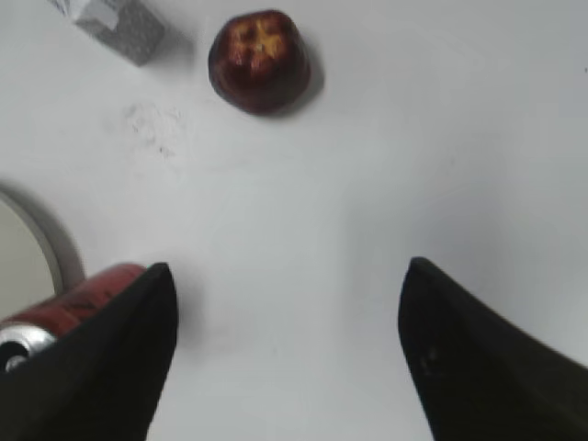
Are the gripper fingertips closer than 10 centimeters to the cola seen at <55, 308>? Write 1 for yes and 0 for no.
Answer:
0
